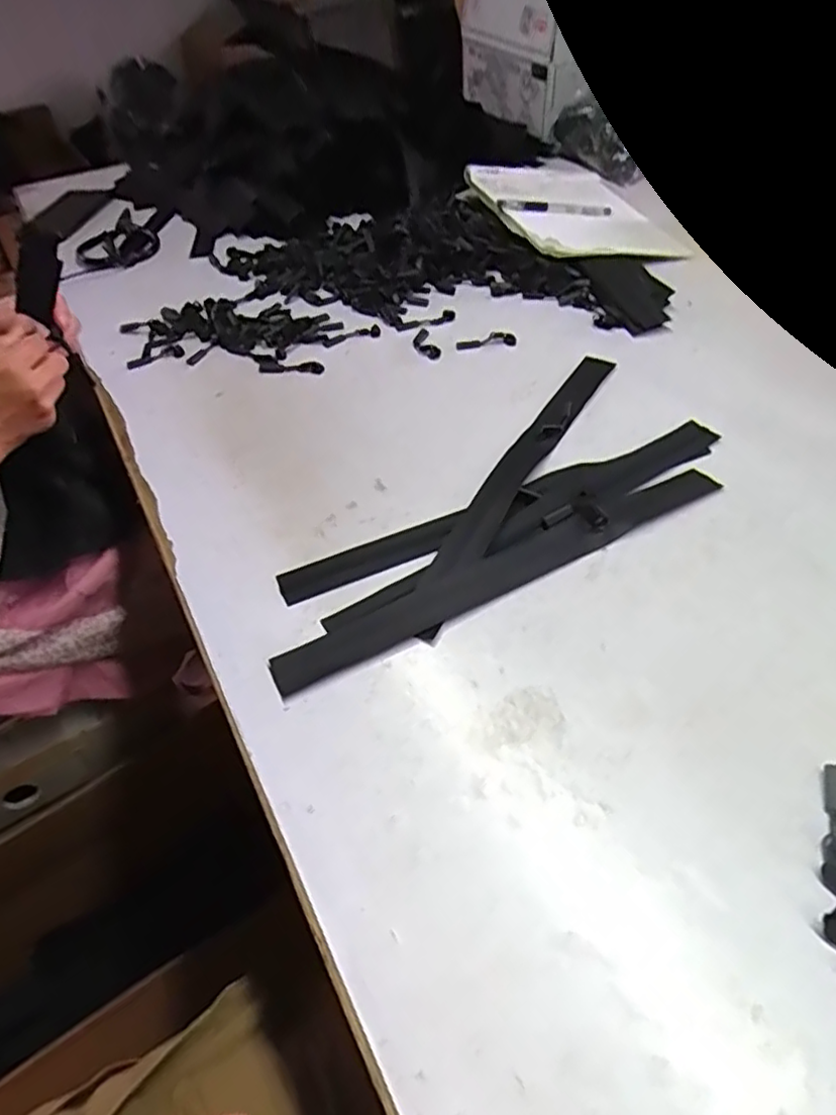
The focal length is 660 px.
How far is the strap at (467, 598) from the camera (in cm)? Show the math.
Opposite edges: (273, 682), (705, 474)
Real size ~ 33.8 cm
Size in the image = sqrt((705 - 273)**2 + (682 - 474)**2) = 479 px
Distance from the camera = focal length * real size / size in the image = 660 * 33.8 / 479 = 46.6 cm
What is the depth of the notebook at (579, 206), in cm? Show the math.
Opposite edges: (466, 171), (692, 255)
Real size ~ 30.9 cm
Size in the image = sqrt((692 - 466)**2 + (255 - 171)**2) = 241 px
Distance from the camera = focal length * real size / size in the image = 660 * 30.9 / 241 = 84.6 cm
